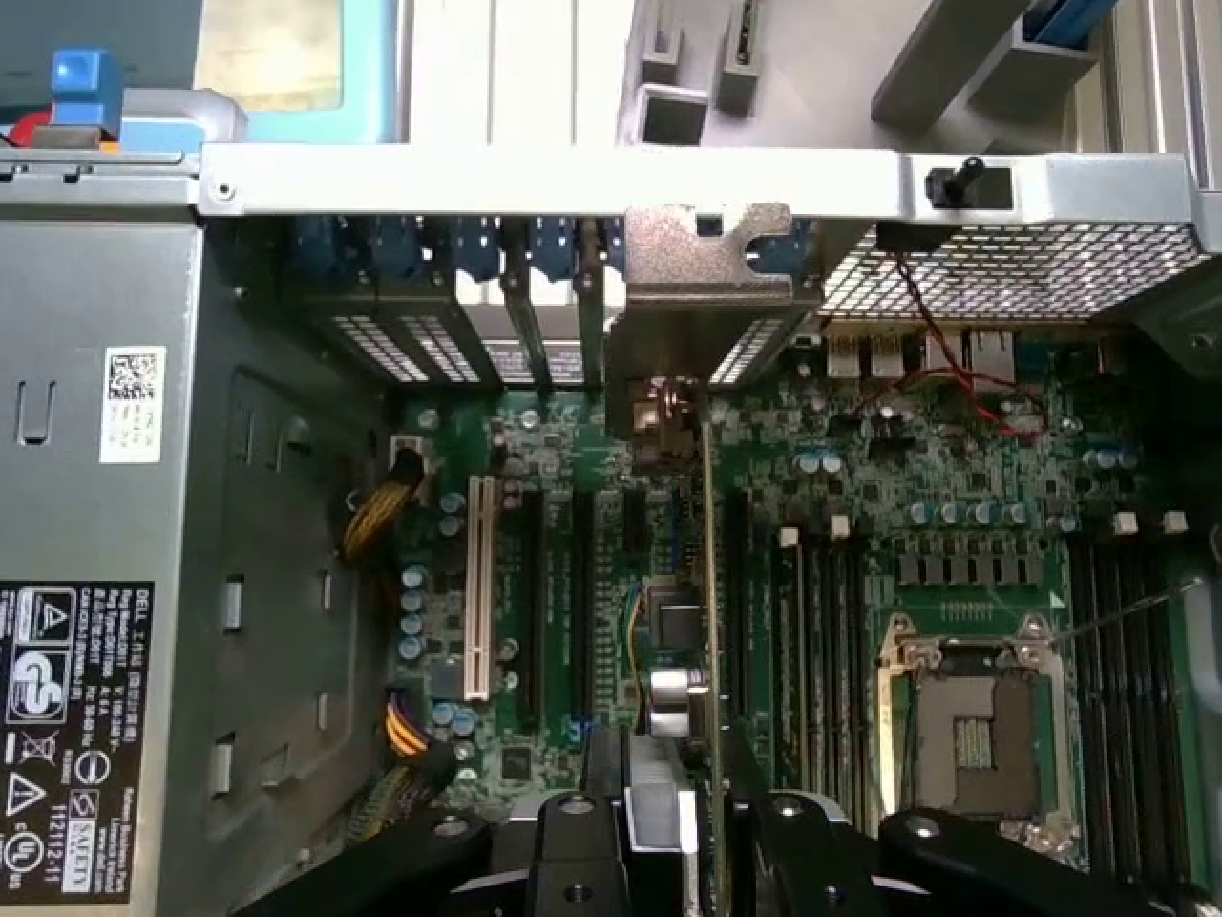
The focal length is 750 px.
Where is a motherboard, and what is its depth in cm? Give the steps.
Position in the image: (936, 553)
Edges: (400, 597), (1181, 613)
Size in the image = √((1181 − 400)² + (613 − 597)²) = 781 px
True size ≈ 31.7 cm
Depth = focal length × true size ÷ size in the image = 750 × 31.7 ÷ 781 = 30.4 cm
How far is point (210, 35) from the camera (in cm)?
31.5
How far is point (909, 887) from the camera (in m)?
0.089
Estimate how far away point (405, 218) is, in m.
0.192
